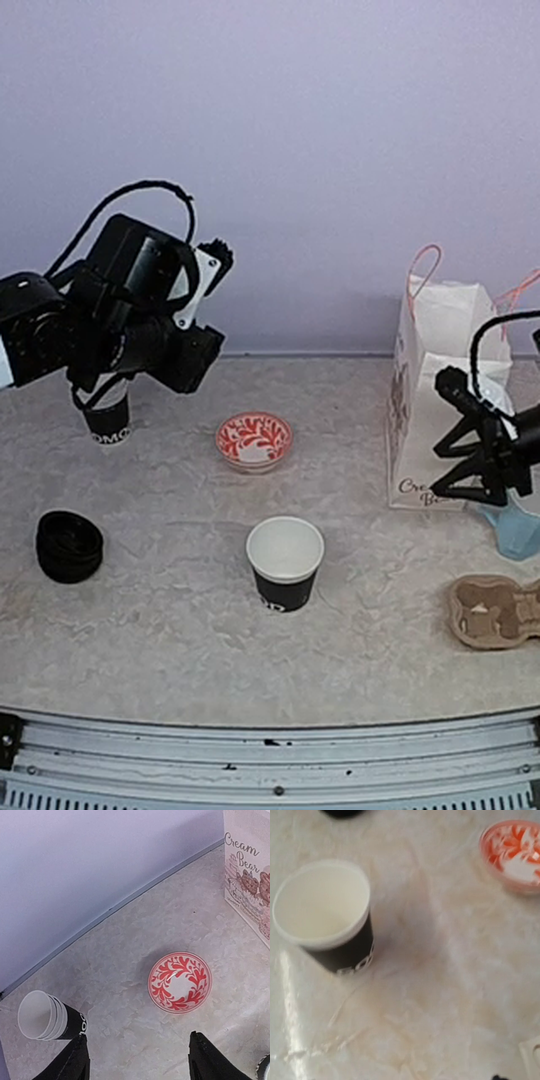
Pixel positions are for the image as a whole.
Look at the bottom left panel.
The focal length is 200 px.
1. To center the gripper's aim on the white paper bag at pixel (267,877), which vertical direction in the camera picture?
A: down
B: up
B
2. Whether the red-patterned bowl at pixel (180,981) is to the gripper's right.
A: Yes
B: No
A
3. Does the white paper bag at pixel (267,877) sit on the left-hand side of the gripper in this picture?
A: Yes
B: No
B
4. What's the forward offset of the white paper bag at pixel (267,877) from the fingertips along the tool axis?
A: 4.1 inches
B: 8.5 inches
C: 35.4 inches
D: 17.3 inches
B
